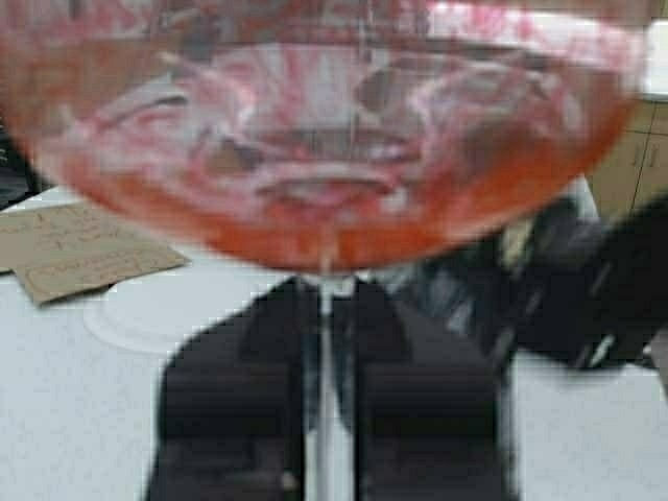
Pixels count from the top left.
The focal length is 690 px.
The depth of the point at 97,332 is 73.4 cm.
The distance separating the point at 97,332 and the point at 533,377 is roughly 45.4 cm.
Of the two, the point at 533,377 and the point at 86,238, the one nearest the camera is the point at 533,377.
